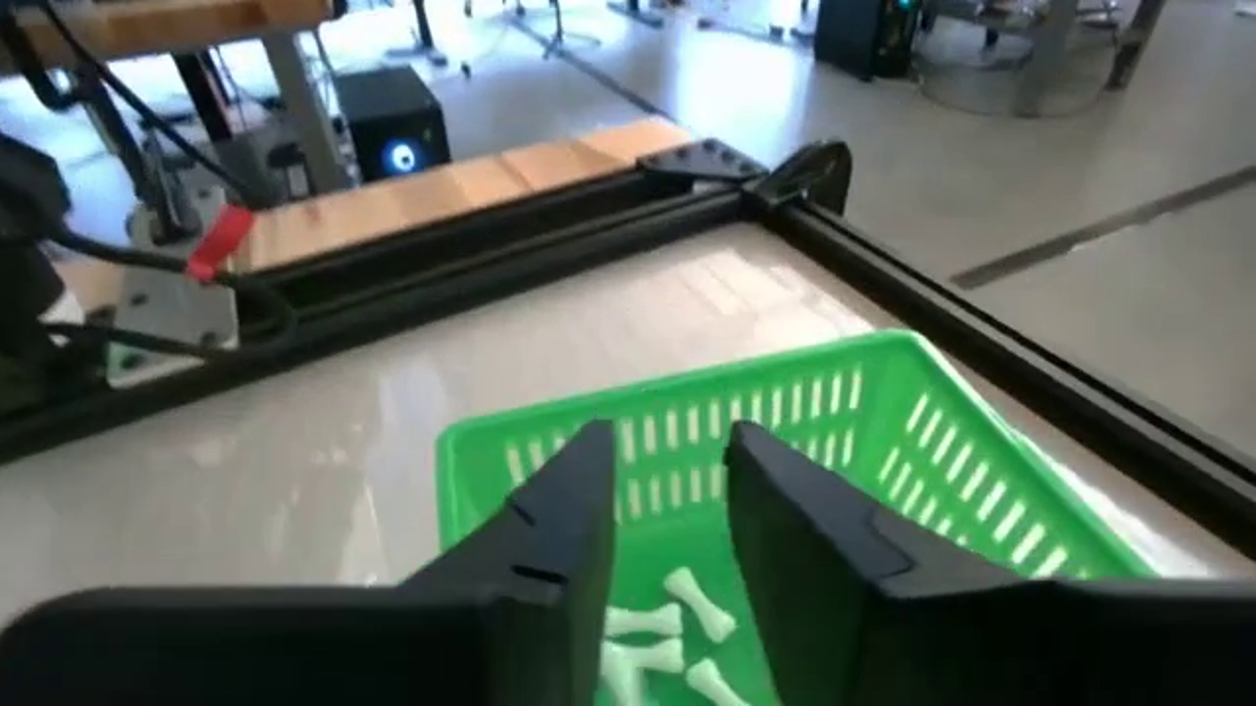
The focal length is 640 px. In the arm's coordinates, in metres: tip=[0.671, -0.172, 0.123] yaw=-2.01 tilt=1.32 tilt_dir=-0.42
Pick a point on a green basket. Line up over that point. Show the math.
Green basket: at (942, 461)
Going straight down, the gripper lands: below the image
Error right in the image ≈ 0.081 m
Error up in the image ≈ 0.058 m
Image right, in the arm's axes = (cos(yaw), sin(yaw)) = (cos(-2.01), sin(-2.01)) = (-0.425, -0.905)
Image up, in the arm's axes = (-sin(yaw), cos(yaw)) = (0.905, -0.425)
Move = error right × image right + error up × image up = 0.081 × (-0.425, -0.905) + 0.058 × (0.905, -0.425) = (0.018, -0.098) m
Target = tip + move = (0.671, -0.172) + (0.018, -0.098) = (0.689, -0.270) m
Distance to move = √(0.018² + (-0.098)²) = 0.100 m
Lined up to begin with (within 0.02 m)? 0.100 ≥ 0.02, so no
